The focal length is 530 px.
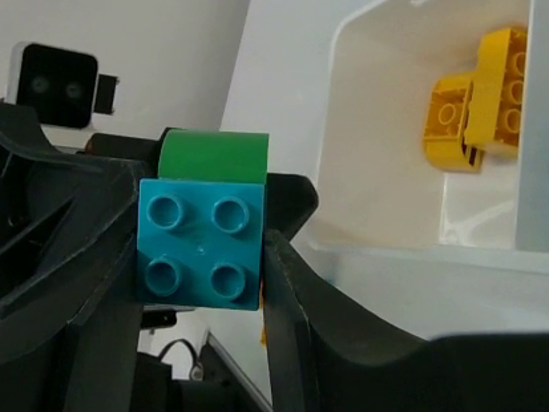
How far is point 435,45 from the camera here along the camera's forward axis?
1.068ft

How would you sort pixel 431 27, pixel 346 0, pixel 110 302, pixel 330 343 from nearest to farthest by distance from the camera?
1. pixel 330 343
2. pixel 110 302
3. pixel 431 27
4. pixel 346 0

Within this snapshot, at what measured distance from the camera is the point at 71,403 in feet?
0.24

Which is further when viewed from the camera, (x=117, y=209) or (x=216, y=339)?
(x=216, y=339)

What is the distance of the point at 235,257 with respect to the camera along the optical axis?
13.4 centimetres

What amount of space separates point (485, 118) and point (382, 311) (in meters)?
0.16

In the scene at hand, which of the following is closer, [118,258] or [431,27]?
[118,258]

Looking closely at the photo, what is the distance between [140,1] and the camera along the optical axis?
0.73 meters

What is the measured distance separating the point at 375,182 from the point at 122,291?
9.60 inches

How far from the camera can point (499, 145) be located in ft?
0.95

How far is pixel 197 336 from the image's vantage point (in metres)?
0.67

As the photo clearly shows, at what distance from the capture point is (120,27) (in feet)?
2.39

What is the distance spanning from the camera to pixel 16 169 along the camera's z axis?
20.1 cm

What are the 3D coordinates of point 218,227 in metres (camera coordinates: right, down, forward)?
(-0.014, 0.005, 0.131)

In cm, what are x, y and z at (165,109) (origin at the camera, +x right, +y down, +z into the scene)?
(-16.6, -14.6, 77.9)

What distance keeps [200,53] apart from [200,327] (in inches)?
15.91

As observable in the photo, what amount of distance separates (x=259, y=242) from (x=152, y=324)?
0.404 feet

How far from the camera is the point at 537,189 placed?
0.23m

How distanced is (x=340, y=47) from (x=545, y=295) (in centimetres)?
17.8

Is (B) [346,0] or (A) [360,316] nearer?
(A) [360,316]

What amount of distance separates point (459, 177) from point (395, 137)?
47 mm

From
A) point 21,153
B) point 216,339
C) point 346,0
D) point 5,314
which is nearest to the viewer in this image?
point 5,314

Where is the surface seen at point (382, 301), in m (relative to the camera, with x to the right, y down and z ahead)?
(0.075, 0.067, 0.386)
